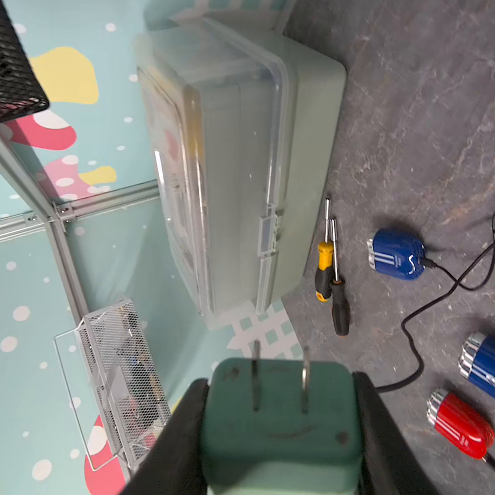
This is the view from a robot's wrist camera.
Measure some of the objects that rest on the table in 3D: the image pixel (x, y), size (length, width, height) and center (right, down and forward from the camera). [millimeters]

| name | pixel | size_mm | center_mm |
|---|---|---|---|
| blue cylindrical device | [397, 254] | [59, 48, 35] | [189, 4, 365] |

